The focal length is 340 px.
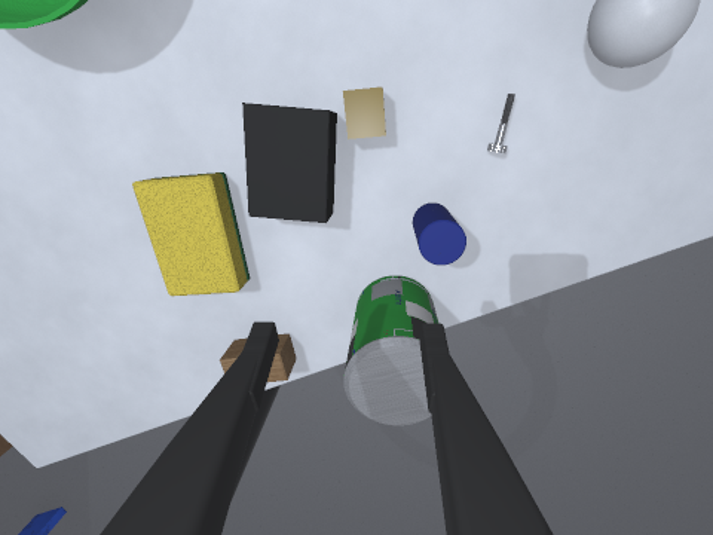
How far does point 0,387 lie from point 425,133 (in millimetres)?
528

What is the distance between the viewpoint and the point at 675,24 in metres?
0.186

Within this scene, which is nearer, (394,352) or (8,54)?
(394,352)

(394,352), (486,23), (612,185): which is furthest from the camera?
(612,185)

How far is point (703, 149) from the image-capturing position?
254 mm

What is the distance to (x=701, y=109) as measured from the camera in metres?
0.244

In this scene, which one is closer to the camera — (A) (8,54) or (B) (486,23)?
(B) (486,23)

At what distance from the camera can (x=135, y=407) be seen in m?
0.403

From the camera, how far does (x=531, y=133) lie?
26.2 centimetres

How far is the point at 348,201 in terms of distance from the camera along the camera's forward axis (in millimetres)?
295

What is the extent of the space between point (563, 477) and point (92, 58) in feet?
5.825

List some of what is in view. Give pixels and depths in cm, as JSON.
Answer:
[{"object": "bolt", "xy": [502, 127], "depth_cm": 25.4}, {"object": "block", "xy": [364, 113], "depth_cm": 24.8}, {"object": "sponge", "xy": [193, 232], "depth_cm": 28.8}, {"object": "can", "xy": [389, 351], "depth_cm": 21.7}, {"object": "cylinder", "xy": [438, 234], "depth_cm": 23.2}, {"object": "ball", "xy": [637, 28], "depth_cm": 19.1}]

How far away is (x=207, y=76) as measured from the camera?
0.271 m

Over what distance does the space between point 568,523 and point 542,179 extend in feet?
5.899

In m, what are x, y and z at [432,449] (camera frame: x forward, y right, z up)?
(1.320, 0.306, -0.708)

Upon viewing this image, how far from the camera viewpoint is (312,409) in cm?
129.5

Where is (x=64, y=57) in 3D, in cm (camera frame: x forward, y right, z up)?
(27.6, -22.0, 16.1)

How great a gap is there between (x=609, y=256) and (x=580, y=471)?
1.457 meters
